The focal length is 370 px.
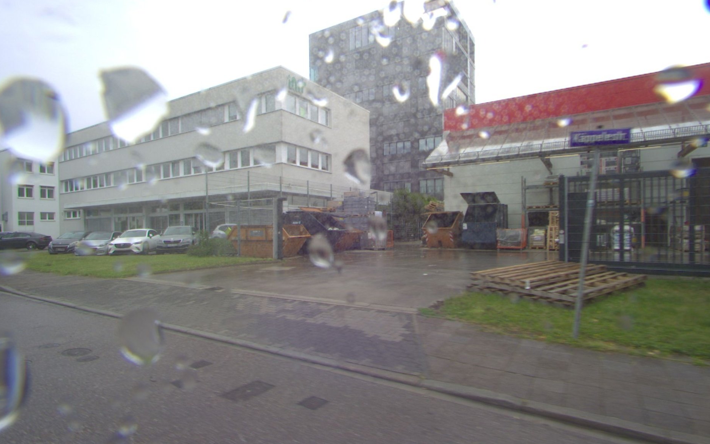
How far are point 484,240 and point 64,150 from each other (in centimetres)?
5044

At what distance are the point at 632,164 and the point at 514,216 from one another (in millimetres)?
6442

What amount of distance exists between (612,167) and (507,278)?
1676 centimetres

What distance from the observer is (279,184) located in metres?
25.8

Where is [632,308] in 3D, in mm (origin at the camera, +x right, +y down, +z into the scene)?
(4513, 1344, 6075)

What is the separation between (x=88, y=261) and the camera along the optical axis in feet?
53.1

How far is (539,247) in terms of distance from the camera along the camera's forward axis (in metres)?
20.0

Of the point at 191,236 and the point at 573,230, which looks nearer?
the point at 573,230

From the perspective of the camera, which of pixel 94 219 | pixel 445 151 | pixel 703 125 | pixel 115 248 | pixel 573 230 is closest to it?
pixel 573 230

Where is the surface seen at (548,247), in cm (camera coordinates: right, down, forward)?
(966, 124, 1874)

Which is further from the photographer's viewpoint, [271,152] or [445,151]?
[271,152]

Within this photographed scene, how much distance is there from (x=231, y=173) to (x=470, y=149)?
17.9 meters

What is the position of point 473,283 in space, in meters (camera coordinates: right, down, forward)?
(2.81, 1.40, 8.89)

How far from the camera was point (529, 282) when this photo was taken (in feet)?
22.1

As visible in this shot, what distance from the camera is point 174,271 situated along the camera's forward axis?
12531mm

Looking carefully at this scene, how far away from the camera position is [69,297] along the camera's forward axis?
9.17 metres

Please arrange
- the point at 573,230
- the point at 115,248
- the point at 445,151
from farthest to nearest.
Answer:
the point at 445,151 > the point at 115,248 > the point at 573,230

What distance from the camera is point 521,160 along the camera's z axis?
1878 cm

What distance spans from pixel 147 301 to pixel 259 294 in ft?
8.40

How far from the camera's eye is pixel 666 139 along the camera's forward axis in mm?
15891

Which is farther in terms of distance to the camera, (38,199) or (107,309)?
(38,199)

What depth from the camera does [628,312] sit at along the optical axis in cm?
582

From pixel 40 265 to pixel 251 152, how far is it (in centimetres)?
1578
